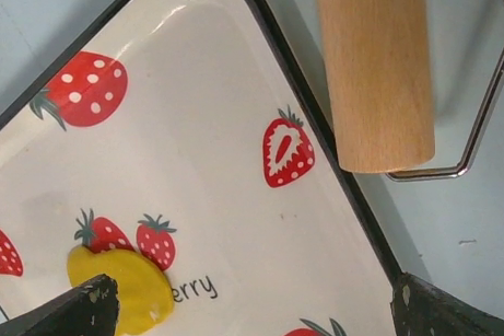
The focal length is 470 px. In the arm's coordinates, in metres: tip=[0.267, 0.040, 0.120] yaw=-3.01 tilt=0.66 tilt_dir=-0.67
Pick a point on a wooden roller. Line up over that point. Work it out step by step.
Wooden roller: at (372, 61)
Spot straight below the gripper: (346, 194)
Gap right in the picture ≈ 0.013 m
Gap up in the picture ≈ 0.062 m
Picture right, in the arm's axes = (cos(yaw), sin(yaw)) = (cos(-3.01), sin(-3.01)) = (-0.991, -0.131)
Picture up, in the arm's axes = (-sin(yaw), cos(yaw)) = (0.131, -0.991)
Move = gap right × picture right + gap up × picture up = 0.013 × (-0.991, -0.131) + 0.062 × (0.131, -0.991) = (-0.005, -0.063) m
Goal = tip + move = (0.267, 0.040) + (-0.005, -0.063) = (0.262, -0.023) m
Length of the move = √((-0.005)² + (-0.063)²) = 0.063 m
Lined up already (within 0.02 m)? 0.063 ≥ 0.02, so no
